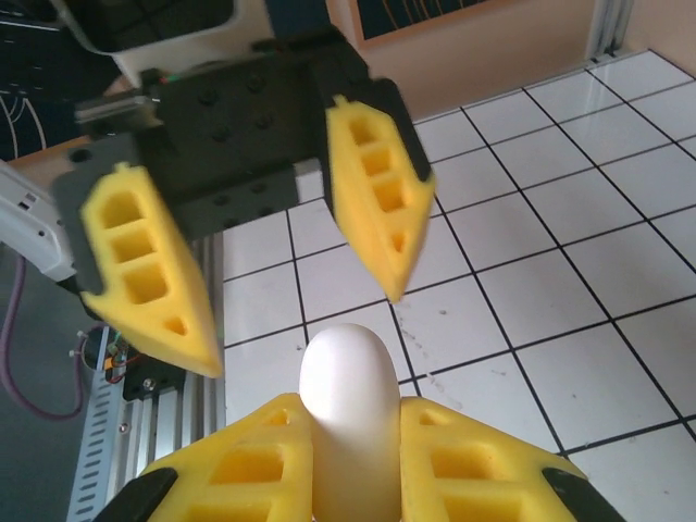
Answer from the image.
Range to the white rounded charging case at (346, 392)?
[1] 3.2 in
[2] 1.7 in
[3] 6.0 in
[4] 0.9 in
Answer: 1
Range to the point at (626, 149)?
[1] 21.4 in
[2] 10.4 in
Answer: 1
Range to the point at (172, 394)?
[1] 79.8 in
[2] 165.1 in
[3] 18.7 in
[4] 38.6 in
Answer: 3
